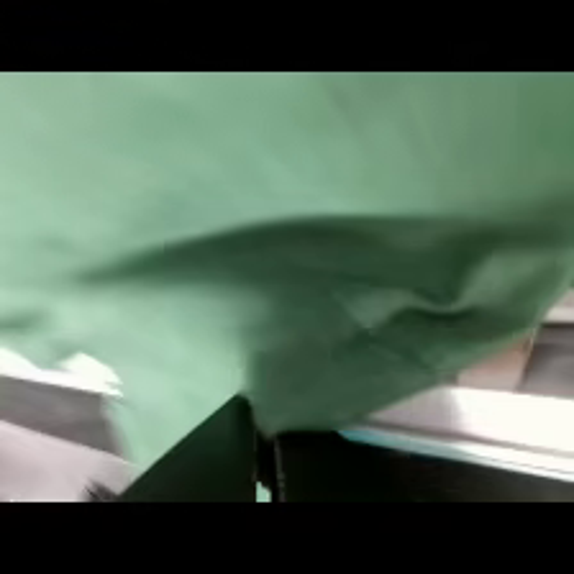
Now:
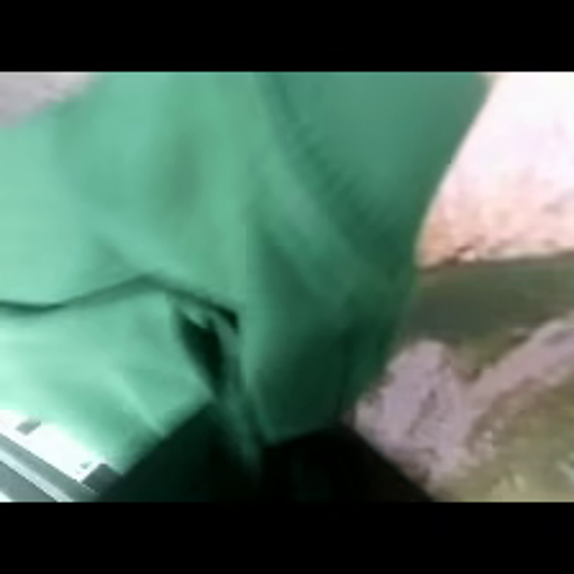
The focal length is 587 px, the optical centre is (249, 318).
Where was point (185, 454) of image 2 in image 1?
on the gripper
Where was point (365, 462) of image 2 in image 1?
on the gripper
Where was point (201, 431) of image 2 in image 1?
on the gripper
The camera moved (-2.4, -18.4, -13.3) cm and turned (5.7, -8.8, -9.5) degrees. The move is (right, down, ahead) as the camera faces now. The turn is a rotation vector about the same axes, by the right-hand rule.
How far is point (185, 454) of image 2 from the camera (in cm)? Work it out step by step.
In image 1: it moves with the camera, so can't triangulate
Depth by eye ≈ 11.5 cm
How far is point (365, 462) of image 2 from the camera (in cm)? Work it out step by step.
In image 1: it moves with the camera, so can't triangulate
Depth by eye ≈ 11.3 cm
